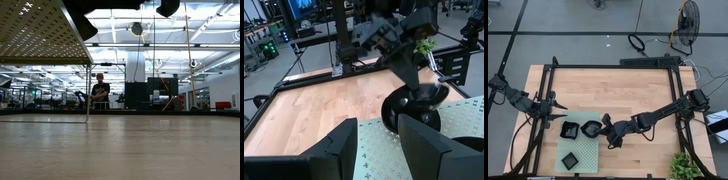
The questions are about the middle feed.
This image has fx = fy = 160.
1. Along the direction of approach, how far does the plate at (415,106) lie ahead of the tips (cm)? Don't use digits.
Eleven centimetres
2. Which way is the plate at (415,106) from the fingertips, left or right, and how far (cm)? Don't use digits.
Right seven centimetres
